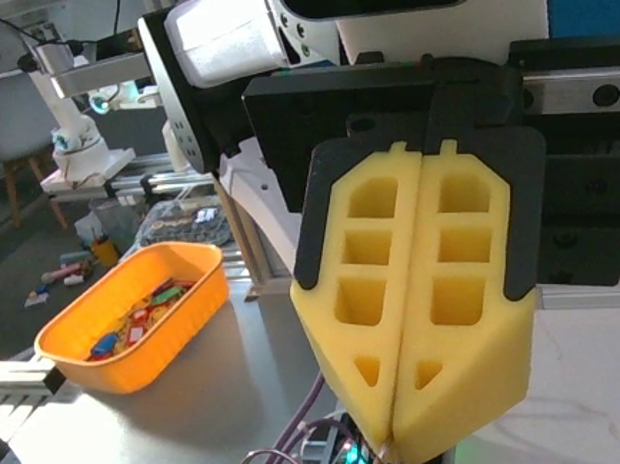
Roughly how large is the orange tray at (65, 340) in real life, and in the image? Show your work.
Physical size ≈ 24.5 cm
Edges: (71, 381), (206, 245)
Apparent size = sqrt((206 - 71)^2 + (381 - 245)^2) = 192 px
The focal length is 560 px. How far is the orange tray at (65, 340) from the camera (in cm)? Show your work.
Depth = focal length * physical size / apparent size = 560 * 24.5 / 192 = 71.5 cm
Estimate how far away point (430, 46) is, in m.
0.14
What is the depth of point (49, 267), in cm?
276.7
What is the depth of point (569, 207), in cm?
15.1
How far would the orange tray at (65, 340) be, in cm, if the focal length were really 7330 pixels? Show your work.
Depth = focal length * physical size / apparent size = 7330 * 24.5 / 192 = 935.3 cm
